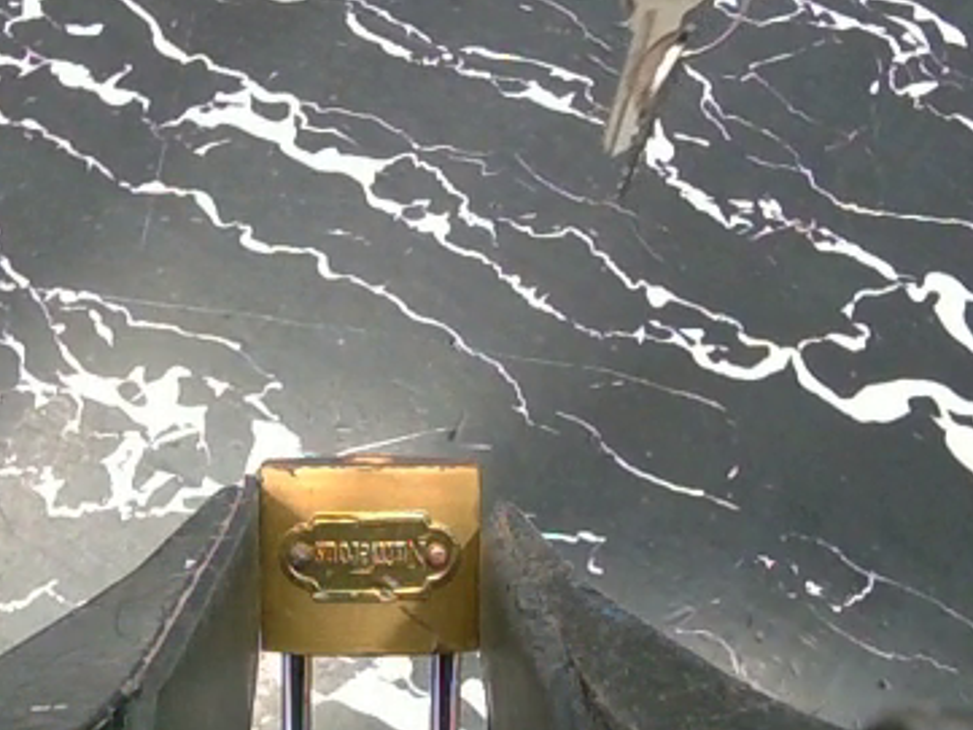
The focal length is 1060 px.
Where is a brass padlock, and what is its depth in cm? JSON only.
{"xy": [367, 542], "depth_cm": 13.9}
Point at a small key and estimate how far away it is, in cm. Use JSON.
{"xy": [656, 9], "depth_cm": 14.4}
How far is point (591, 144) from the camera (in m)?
0.335
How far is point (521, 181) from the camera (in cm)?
32.6
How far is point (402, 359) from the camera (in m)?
0.294
